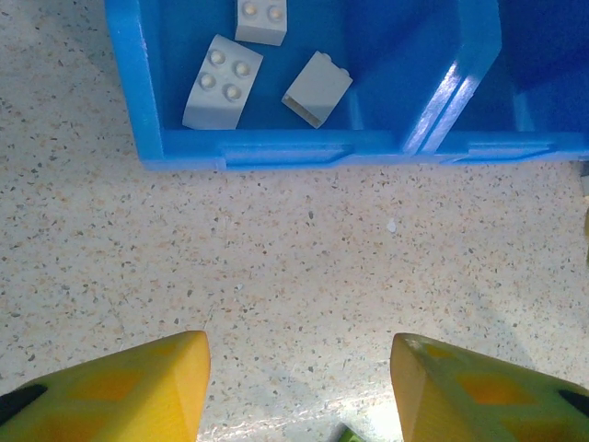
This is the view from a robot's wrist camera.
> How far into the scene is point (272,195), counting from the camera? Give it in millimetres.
244
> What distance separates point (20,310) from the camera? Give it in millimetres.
200
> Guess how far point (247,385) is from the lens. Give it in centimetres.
23.1
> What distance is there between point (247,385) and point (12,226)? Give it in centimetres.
16.9
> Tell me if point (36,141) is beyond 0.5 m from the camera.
no
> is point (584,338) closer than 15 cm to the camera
no
